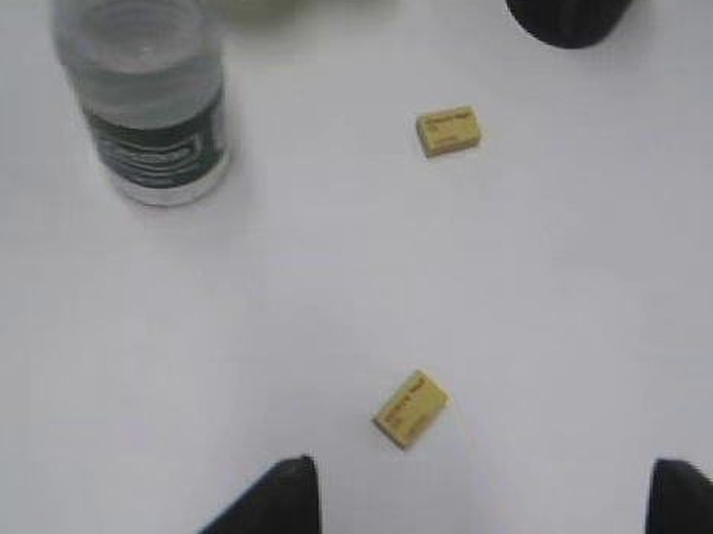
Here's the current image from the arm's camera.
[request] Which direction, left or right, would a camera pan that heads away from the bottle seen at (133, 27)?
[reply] Right.
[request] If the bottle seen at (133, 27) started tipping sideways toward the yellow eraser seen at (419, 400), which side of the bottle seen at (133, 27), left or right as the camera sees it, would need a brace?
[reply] Right.
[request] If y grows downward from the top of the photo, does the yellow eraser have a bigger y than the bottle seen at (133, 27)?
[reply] Yes.
